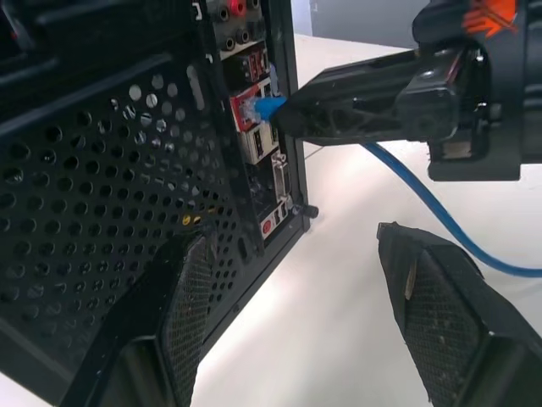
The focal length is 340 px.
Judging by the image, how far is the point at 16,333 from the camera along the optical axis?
109 mm

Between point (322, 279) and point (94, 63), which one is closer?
point (94, 63)

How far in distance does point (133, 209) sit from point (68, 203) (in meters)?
0.026

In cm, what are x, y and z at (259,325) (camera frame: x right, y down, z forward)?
(-0.7, 7.8, 21.7)

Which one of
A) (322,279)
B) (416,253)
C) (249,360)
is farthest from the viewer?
(322,279)

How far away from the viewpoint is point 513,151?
0.348ft

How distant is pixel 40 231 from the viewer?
107 millimetres

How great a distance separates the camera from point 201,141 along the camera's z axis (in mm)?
155

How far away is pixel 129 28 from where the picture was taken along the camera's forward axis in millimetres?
110

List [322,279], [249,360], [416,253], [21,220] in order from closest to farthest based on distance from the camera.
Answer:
[416,253] < [21,220] < [249,360] < [322,279]

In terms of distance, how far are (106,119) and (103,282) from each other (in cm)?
6.3

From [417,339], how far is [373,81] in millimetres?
89

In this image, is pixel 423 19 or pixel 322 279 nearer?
pixel 423 19

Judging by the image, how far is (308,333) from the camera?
0.207 meters

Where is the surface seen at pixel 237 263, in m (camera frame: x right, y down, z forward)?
(-0.021, 0.036, 0.209)

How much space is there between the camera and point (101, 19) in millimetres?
102

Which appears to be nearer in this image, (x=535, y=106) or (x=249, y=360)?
(x=535, y=106)

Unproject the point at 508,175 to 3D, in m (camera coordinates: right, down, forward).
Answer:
(0.080, -0.010, 0.111)

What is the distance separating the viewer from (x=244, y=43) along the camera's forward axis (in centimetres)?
16.1

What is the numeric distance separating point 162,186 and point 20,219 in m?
0.053

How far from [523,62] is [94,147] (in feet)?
0.451

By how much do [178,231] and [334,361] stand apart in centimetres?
11.6

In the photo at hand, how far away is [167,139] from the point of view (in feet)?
0.458
